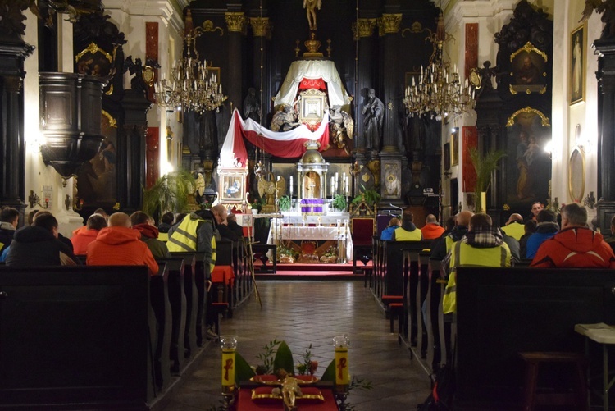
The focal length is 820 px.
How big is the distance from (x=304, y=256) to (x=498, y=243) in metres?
13.1

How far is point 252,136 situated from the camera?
75.2 feet

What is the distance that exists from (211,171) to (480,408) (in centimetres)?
1885

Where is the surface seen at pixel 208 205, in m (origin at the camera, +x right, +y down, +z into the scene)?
(-2.74, 0.00, 22.78)

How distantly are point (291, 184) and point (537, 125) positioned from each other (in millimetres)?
7500

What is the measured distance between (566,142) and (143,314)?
1129 centimetres

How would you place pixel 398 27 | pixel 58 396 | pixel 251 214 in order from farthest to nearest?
pixel 398 27 > pixel 251 214 > pixel 58 396

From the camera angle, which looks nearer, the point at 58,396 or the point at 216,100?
the point at 58,396

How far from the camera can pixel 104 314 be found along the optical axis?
6.04 meters

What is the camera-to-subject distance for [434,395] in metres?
6.19

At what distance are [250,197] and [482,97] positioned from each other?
7.98 m

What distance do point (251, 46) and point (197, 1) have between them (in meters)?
2.13

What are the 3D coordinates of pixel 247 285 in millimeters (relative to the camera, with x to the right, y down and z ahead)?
(-1042, 1375, 14188)

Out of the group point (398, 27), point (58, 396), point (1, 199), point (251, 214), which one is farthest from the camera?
point (398, 27)

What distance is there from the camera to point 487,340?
6.23 meters

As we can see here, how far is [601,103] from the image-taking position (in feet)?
42.3

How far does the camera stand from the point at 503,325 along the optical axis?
6.23 m

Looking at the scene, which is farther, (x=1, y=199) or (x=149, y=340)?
(x=1, y=199)

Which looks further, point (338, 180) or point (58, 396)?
point (338, 180)

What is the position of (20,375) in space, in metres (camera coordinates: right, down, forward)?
(-2.09, 1.24, 5.97)

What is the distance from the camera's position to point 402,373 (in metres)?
8.03

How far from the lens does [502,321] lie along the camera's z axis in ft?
20.4

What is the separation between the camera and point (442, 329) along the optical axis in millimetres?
7117
